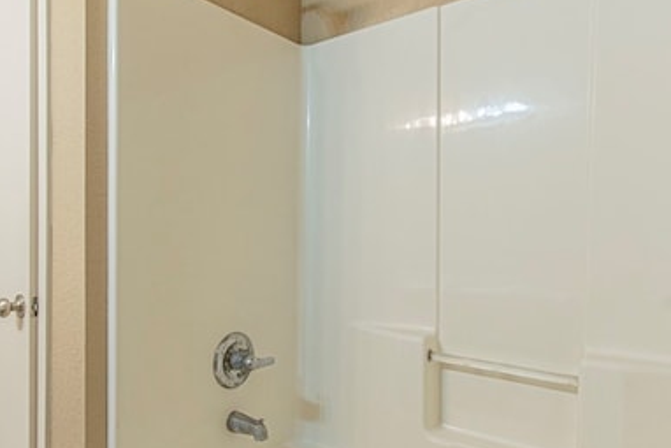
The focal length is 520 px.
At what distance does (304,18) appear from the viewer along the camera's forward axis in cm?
171

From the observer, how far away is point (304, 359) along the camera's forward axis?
1642 mm

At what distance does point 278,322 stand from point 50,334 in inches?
24.7

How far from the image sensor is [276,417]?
157cm

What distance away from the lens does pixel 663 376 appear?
3.53 feet

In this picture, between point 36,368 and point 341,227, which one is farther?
point 341,227

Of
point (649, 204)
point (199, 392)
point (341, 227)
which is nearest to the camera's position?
point (649, 204)

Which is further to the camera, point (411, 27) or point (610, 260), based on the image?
point (411, 27)

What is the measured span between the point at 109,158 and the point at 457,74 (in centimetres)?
89

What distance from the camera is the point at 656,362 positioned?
3.56 feet

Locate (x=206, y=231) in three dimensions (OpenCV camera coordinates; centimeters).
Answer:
(-34, 2, 135)

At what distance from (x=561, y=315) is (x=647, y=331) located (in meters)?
0.17

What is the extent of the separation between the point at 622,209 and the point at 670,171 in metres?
0.11

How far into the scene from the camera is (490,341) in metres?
1.31

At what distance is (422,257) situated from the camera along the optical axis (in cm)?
142

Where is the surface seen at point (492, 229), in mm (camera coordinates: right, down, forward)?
(393, 16, 1307)

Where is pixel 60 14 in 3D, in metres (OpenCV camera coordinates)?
(-0.66, -0.50, 1.22)

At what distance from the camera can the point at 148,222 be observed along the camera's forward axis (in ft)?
3.96

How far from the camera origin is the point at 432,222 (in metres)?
1.40

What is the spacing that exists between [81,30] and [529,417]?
1.39 meters

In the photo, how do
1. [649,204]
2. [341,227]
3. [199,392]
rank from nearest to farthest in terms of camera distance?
1. [649,204]
2. [199,392]
3. [341,227]

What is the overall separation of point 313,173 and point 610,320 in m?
0.92
